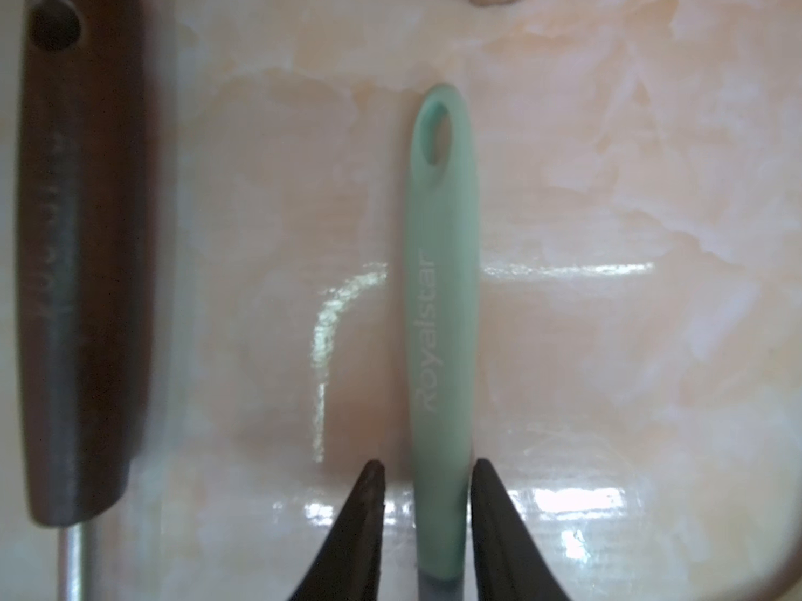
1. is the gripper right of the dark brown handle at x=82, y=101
yes
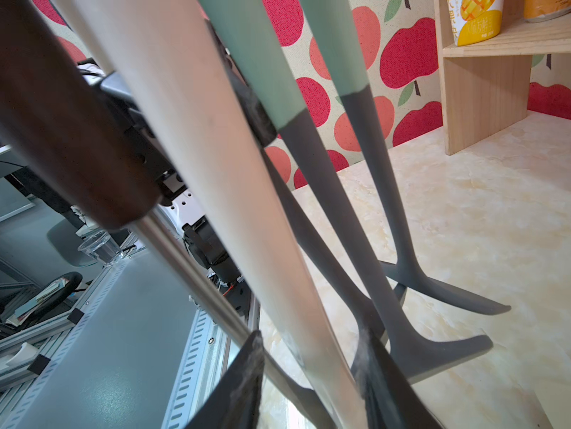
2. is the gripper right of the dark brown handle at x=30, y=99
yes
